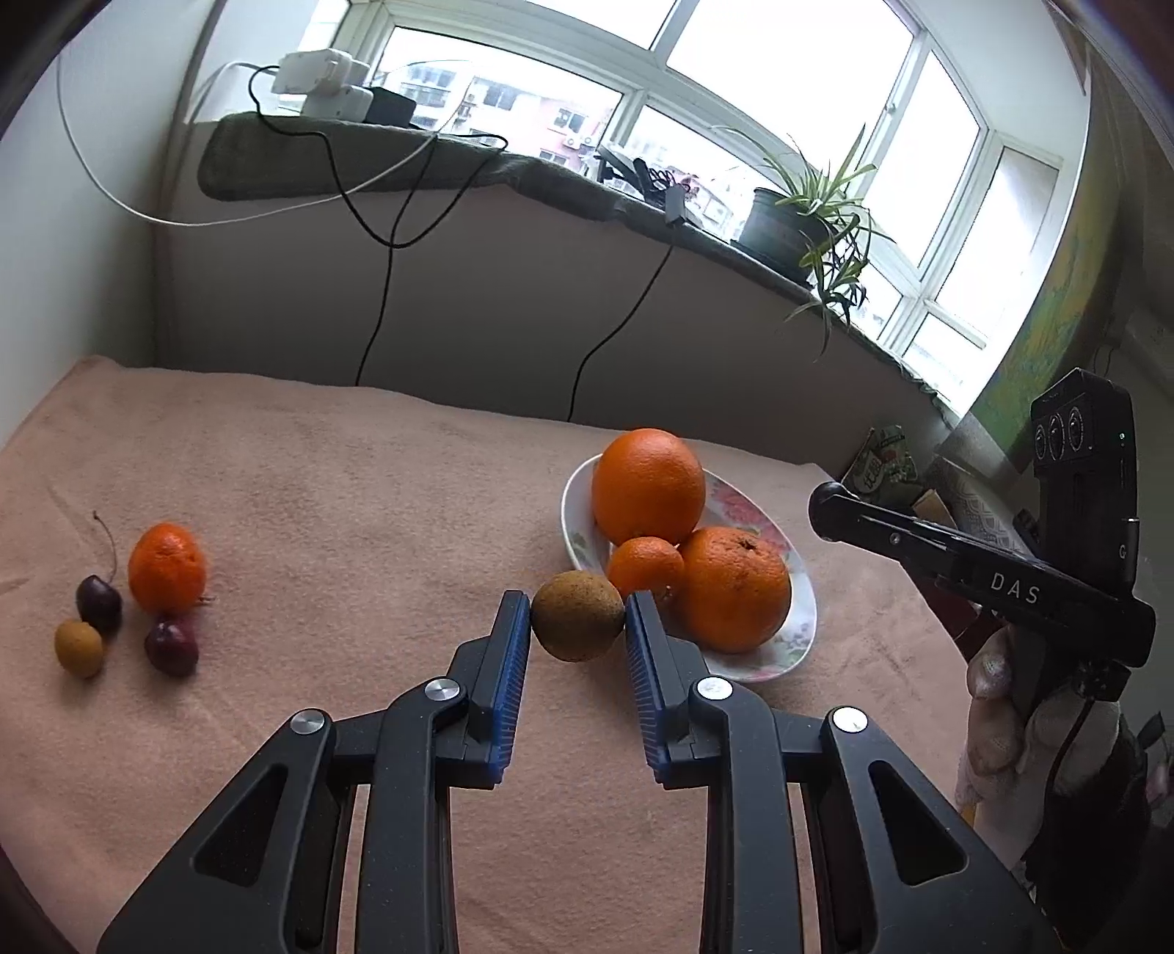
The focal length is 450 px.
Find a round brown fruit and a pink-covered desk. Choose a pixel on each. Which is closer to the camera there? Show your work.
Round brown fruit: pixel (578, 615), depth: about 11.9 cm
Pink-covered desk: pixel (309, 470), depth: about 22.3 cm
Comparison: 11.9 < 22.3
Answer: round brown fruit
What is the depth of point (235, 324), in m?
0.333
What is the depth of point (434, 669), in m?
0.175
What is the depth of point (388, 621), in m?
0.183
